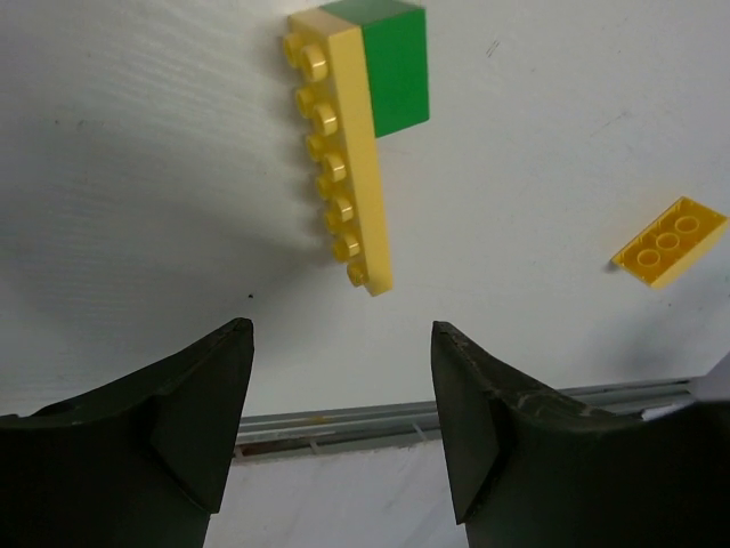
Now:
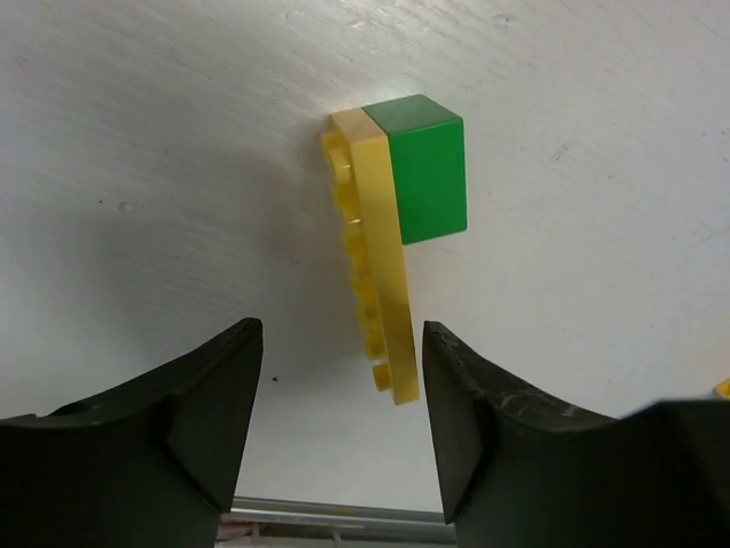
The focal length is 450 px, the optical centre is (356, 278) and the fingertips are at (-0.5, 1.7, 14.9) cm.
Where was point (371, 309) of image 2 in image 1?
[347, 206]
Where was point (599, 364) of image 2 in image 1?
[526, 250]
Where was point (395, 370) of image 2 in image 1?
[371, 261]
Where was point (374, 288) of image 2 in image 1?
[350, 184]
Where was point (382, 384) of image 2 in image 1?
[358, 279]
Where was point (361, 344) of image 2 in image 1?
[331, 248]
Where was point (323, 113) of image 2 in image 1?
[280, 15]
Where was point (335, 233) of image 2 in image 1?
[300, 140]
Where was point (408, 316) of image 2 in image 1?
[381, 208]
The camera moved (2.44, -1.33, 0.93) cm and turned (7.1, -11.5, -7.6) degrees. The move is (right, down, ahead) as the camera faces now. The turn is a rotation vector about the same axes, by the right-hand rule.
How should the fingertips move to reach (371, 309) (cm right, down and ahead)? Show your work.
Same point in image 1: (347, 206)
Lens distortion: small
Without the rotation = (347, 206) rotated by (-7.1, 11.5, 7.6) degrees = (444, 267)
Disparity in x = 444 - 371 = 73 px
Pixels from centre = 444 - 356 = 88 px
Depth = (focal length * move right - pixels from centre * move ahead) / disparity = (450 * 2.44 - 88 * 0.93) / 73 = (1098 - 81.84) / 73 = 1016.16 / 73 = 13.9 cm
Right of the camera = (x - centre x) * depth / focal length = (371 - 356) * 13.9 / 450 = 0.5 cm
Down from the camera = (y - centre y) * depth / focal length = (309 - 278) * 13.9 / 450 = 1.0 cm
From the fingertips = (right, down, depth) - fingertips = (0.5, 1.0, 13.9) - (-0.5, 1.7, 14.9) = (1.0, -0.7, -1.0) cm
Would closing now pinch that exact spot? maybe
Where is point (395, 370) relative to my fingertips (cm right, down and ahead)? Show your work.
Same point in image 1: (371, 261)
Lens distortion: small
Without the rotation = (371, 261) rotated by (-7.1, 11.5, 7.6) degrees = (462, 326)
Disparity in x = 462 - 395 = 67 px
Pixels from centre = 462 - 356 = 106 px
Depth = (focal length * move right - pixels from centre * move ahead) / disparity = (450 * 2.44 - 106 * 0.93) / 67 = (1098 - 98.58) / 67 = 999.42 / 67 = 14.9 cm
Right of the camera = (x - centre x) * depth / focal length = (395 - 356) * 14.9 / 450 = 1.3 cm
Down from the camera = (y - centre y) * depth / focal length = (370 - 278) * 14.9 / 450 = 3.0 cm
From the fingertips = (right, down, depth) - fingertips = (1.3, 3.0, 14.9) - (-0.5, 1.7, 14.9) = (1.8, 1.3, 0.0) cm
Would closing now pinch that exact spot? yes
